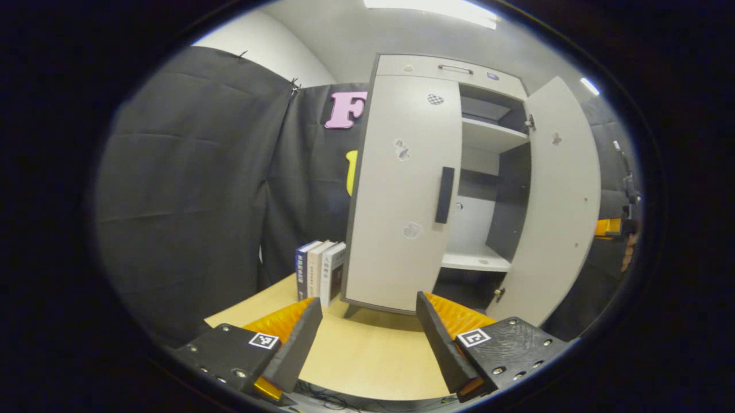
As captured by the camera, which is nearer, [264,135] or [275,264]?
[264,135]

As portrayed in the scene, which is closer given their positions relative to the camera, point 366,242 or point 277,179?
point 366,242

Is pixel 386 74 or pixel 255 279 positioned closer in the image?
pixel 386 74

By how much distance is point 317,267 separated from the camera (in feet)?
1.906

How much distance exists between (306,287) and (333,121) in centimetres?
94.7

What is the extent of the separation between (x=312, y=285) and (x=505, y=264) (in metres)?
0.651

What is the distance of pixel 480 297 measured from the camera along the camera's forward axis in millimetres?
501

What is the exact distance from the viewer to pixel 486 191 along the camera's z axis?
0.629 m

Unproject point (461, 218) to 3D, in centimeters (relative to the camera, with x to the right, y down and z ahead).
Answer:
(37.7, 3.9, 65.6)

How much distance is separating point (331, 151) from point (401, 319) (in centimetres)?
95.0

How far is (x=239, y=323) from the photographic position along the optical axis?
37.6cm

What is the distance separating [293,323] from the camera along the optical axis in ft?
0.317

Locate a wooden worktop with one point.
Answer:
[367, 355]

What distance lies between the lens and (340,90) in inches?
35.78

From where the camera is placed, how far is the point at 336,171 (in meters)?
0.925

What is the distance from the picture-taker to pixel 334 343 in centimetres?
40.8

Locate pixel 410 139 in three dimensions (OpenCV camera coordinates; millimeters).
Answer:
(109, -196, 416)

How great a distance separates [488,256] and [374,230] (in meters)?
0.402

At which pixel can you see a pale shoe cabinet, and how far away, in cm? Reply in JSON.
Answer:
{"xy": [402, 189], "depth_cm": 43.3}
